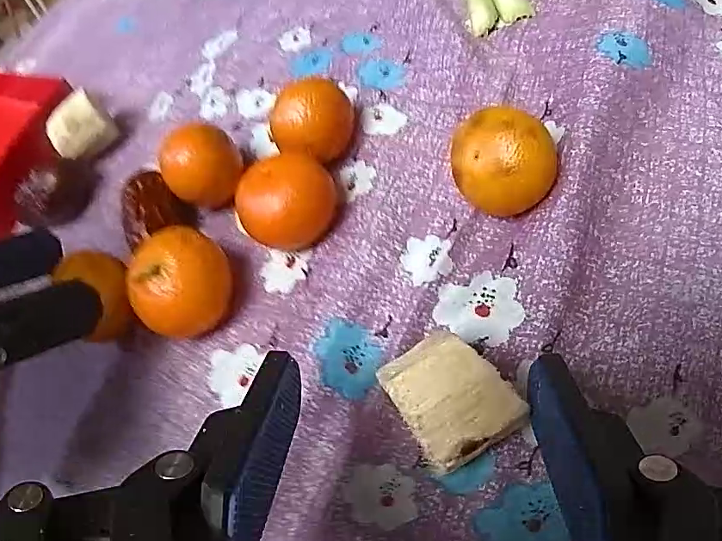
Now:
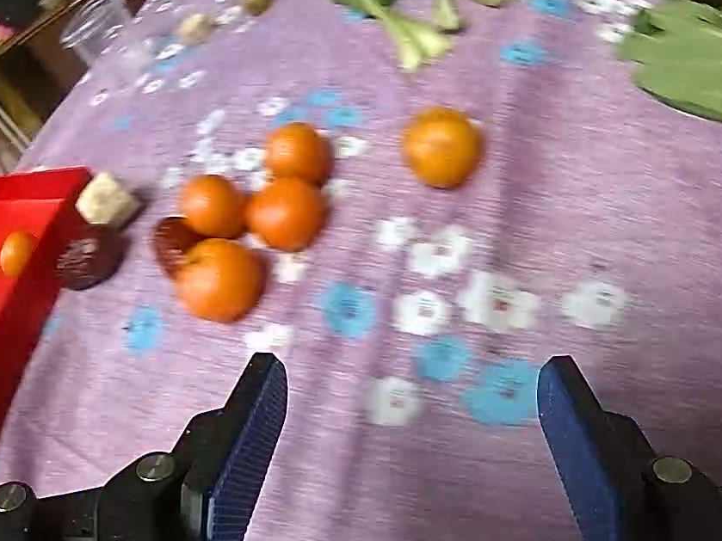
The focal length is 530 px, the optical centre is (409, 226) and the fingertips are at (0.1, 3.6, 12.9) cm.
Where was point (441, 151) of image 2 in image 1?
[504, 176]
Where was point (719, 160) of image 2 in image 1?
out of view
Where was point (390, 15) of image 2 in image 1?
out of view
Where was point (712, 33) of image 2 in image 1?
out of view
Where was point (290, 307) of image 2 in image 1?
[273, 330]
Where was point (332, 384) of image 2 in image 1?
[316, 459]
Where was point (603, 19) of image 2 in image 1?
out of view
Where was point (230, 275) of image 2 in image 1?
[195, 281]
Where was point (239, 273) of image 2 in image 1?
[209, 278]
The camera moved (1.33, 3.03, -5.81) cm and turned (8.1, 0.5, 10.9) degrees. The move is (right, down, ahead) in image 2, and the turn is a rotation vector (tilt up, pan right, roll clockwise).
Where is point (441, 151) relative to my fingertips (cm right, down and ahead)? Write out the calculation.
In image 1: (504, 176)
Lens distortion: small
With the camera's turn undone = (504, 176) rotated by (-8.1, -0.5, -10.9) degrees = (495, 234)
Shift in y = 234 - 151 = 83 px
Pixels from centre = 234 - 226 = 8 px
Depth = (focal length * move down - pixels from centre * move ahead) / shift = (530 * 3.03 - 8 * (-5.81)) / 83 = (1605.9 - (-46.48)) / 83 = 1652.38 / 83 = 19.9 cm
Right of the camera = (x - centre x) * depth / focal length = (441 - 409) * 19.9 / 530 = 1.2 cm
Down from the camera = (y - centre y) * depth / focal length = (151 - 226) * 19.9 / 530 = -2.8 cm
From the fingertips = (right, down, depth) - fingertips = (1.2, -2.8, 19.9) - (0.1, 3.6, 12.9) = (1.1, -6.4, 7.0) cm
Would closing now pinch that exact spot? no
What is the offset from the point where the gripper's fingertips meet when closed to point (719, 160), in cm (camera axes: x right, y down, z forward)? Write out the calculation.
In image 1: out of view, so can't triangulate
Depth: about 18.7 cm
Right of the camera: about 12.6 cm
Down from the camera: about -2.7 cm
From the fingertips = (right, down, depth) - fingertips = (12.6, -2.7, 18.7) - (0.1, 3.6, 12.9) = (12.5, -6.3, 5.8) cm
Would closing now pinch that exact spot? no
